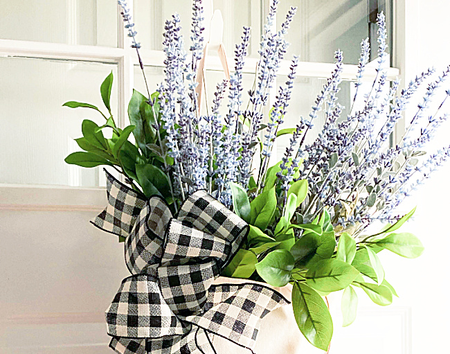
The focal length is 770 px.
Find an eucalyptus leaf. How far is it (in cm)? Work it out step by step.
Pixel: (331, 275)
Endpoints: (305, 277), (358, 272)
Apparent size = sqrt((358 - 305)**2 + (277 - 272)**2) = 53 px
Physical size ~ 6.0 cm
Distance = focal length * physical size / apparent size = 770 * 6.0 / 53 = 87.2 cm
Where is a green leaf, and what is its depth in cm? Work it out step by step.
Pixel: (142, 120)
Endpoints: (136, 91), (147, 156)
Apparent size = sqrt((147 - 136)**2 + (156 - 91)**2) = 66 px
Physical size ~ 8.7 cm
Distance = focal length * physical size / apparent size = 770 * 8.7 / 66 = 101.5 cm
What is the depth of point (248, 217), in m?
0.926
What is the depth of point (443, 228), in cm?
140.4
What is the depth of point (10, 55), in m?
1.254
